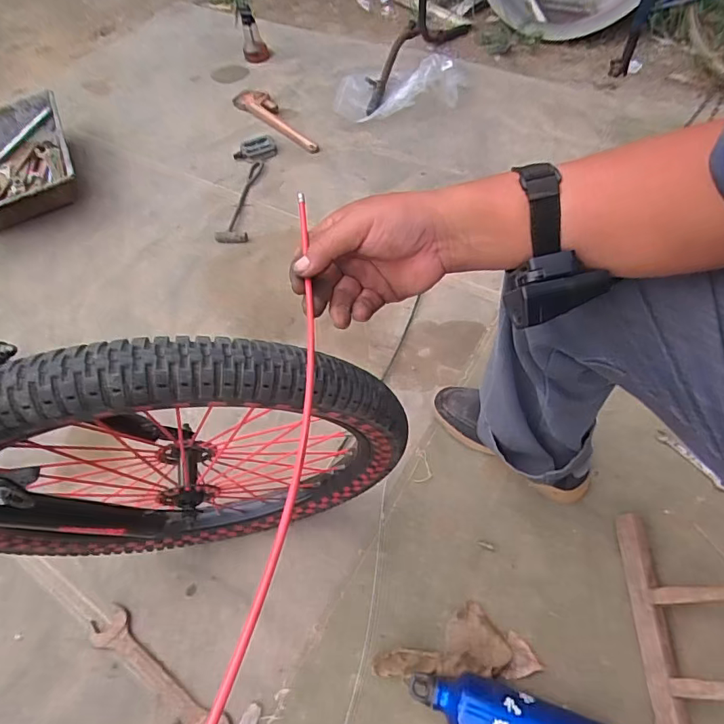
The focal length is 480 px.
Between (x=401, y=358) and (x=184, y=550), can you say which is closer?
(x=184, y=550)

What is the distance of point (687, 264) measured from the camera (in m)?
0.336

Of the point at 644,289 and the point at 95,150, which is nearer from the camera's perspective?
the point at 644,289

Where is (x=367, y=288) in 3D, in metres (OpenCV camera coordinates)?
(0.005, -0.061, 0.400)

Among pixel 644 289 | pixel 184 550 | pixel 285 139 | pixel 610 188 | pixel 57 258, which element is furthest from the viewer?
pixel 285 139

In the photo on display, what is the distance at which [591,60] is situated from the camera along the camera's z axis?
1.270 metres

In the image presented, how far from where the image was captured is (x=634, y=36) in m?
1.123

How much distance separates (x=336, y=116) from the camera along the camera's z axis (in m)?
1.333

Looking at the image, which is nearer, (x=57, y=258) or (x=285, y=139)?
(x=57, y=258)

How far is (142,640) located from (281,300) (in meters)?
0.652

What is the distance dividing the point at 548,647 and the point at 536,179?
601 millimetres

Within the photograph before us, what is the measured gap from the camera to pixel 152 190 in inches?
49.00

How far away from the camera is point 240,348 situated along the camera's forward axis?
14.29 inches

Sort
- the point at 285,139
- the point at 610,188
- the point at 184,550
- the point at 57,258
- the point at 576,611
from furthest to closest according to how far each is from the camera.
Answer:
the point at 285,139, the point at 57,258, the point at 184,550, the point at 576,611, the point at 610,188

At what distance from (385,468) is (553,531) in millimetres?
302

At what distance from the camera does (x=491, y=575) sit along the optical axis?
688mm

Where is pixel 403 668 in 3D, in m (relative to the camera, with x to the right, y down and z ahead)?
(0.053, 0.391, 0.615)

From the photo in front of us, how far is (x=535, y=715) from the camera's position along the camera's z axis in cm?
55.3

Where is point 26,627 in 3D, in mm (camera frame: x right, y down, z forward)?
(-486, 384, 696)

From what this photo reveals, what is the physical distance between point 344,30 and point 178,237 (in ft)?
3.245

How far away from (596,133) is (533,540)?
1019mm

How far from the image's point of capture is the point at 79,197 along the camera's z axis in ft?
4.228

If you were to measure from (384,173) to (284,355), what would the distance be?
96.8 cm
